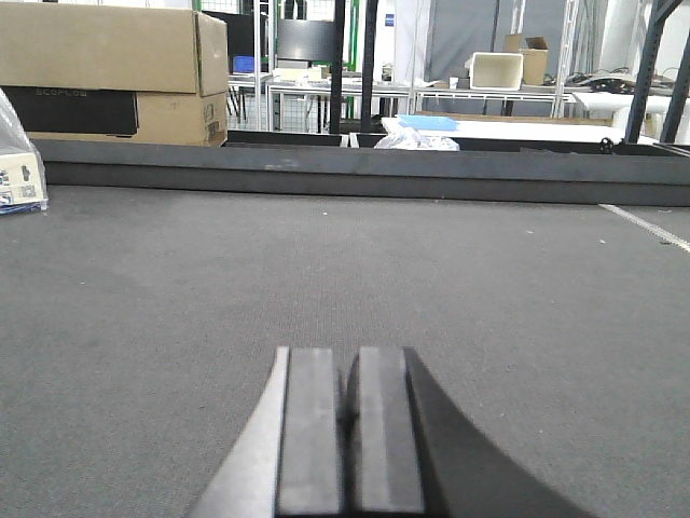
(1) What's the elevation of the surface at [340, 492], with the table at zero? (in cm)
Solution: 18
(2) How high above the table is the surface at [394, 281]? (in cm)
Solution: 0
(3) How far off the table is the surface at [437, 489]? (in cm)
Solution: 19
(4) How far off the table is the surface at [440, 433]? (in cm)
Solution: 18
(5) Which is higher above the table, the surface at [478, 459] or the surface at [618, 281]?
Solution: surface at [478, 459]
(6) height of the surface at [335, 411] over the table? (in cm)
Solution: 18
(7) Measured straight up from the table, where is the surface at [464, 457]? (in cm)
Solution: 18
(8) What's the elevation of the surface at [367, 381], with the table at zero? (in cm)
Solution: 18
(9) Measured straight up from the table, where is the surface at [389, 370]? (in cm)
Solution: 18
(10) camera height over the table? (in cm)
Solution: 24
